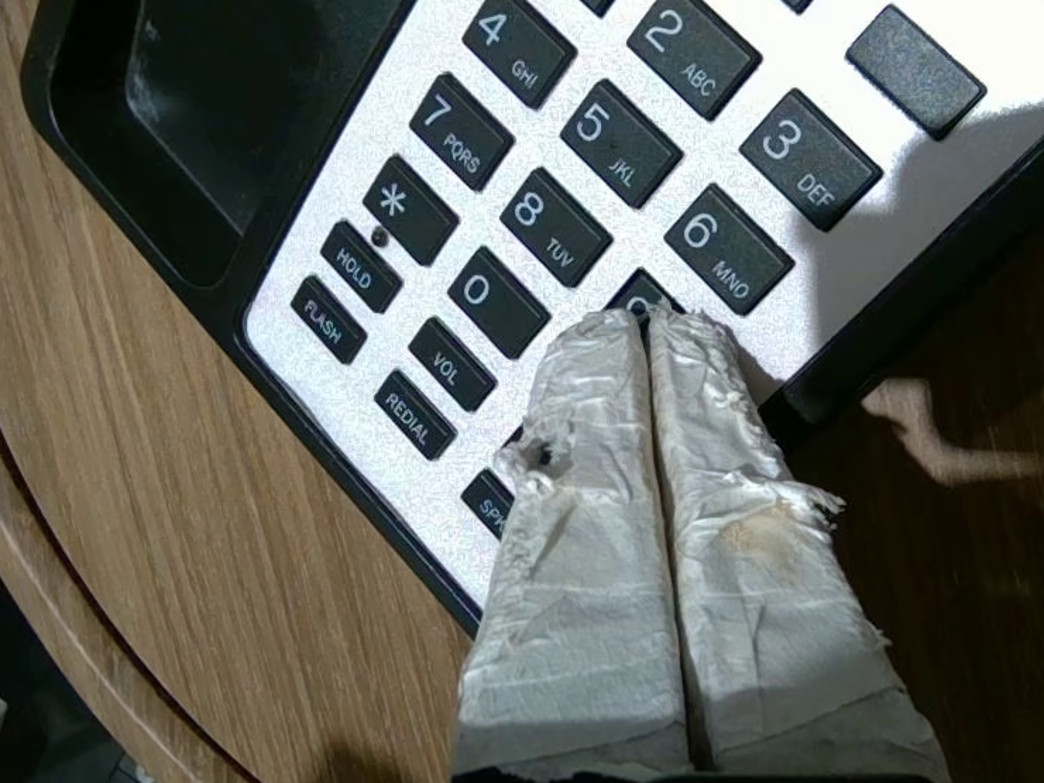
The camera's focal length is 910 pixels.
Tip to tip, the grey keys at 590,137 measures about 15 millimetres.
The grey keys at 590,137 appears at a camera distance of 120 millimetres.
